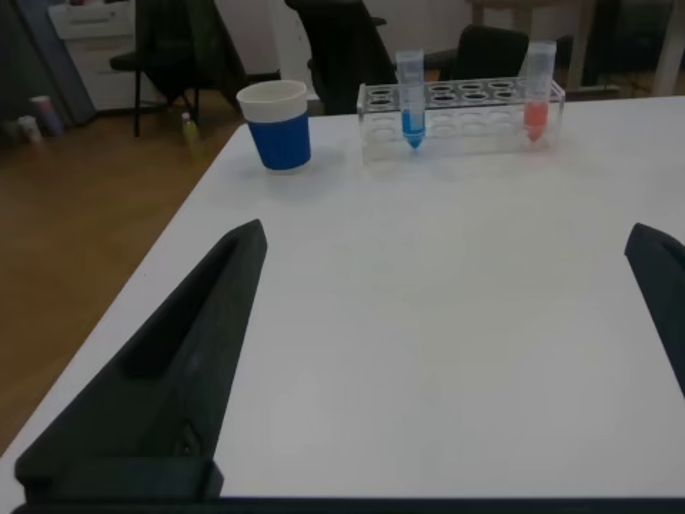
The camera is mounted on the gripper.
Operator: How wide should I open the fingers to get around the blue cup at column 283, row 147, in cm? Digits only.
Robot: 6.2
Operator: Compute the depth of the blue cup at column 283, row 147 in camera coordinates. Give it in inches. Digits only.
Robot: 20.6
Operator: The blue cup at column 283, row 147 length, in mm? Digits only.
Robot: 102
